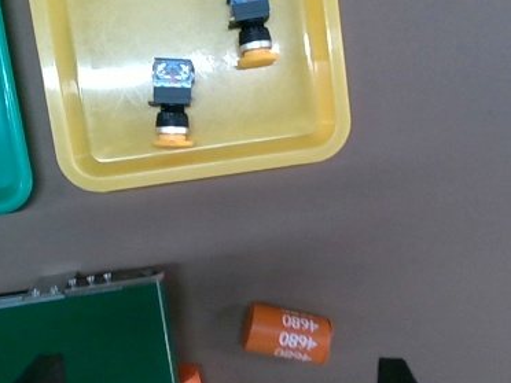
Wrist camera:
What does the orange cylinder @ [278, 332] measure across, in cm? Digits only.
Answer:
4.4
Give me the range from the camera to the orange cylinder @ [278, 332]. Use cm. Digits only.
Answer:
49.0
